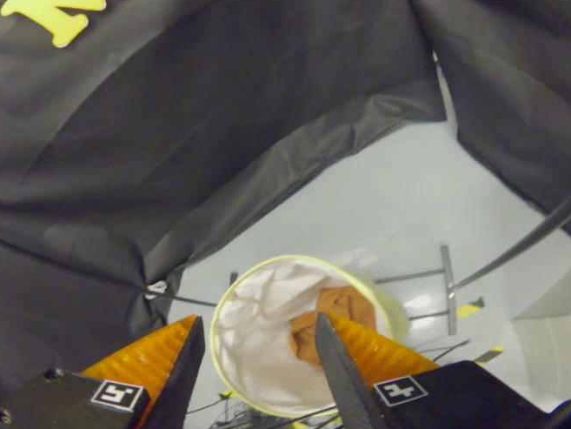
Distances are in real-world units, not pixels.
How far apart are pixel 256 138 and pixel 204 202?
1.323ft

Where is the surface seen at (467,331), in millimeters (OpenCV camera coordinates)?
(443, 314, 507)

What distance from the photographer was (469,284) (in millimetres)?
561

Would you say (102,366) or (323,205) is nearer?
(102,366)

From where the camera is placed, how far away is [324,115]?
1.002 m

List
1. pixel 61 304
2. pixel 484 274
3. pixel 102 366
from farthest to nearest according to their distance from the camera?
pixel 61 304 > pixel 484 274 > pixel 102 366

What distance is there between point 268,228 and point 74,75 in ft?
3.063

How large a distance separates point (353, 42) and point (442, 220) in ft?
2.266

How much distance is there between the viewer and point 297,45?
759 mm

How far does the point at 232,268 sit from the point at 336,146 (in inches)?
27.67

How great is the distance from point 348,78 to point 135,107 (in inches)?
28.44

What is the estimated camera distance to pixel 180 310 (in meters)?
1.206

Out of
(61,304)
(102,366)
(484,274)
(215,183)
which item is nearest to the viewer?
(102,366)

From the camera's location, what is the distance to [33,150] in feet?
1.882

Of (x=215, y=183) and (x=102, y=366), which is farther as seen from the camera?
(x=215, y=183)

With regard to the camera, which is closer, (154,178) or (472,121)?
(472,121)

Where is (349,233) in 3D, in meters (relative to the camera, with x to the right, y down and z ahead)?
(0.210, 0.070, 0.887)

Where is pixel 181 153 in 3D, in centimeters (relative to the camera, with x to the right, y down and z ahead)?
(-36.6, -24.6, 91.8)

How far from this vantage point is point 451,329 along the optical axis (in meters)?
0.538

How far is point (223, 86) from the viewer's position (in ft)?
2.557

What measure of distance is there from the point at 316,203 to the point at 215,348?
661 millimetres

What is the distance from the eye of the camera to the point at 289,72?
844 mm

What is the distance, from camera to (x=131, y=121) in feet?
2.349
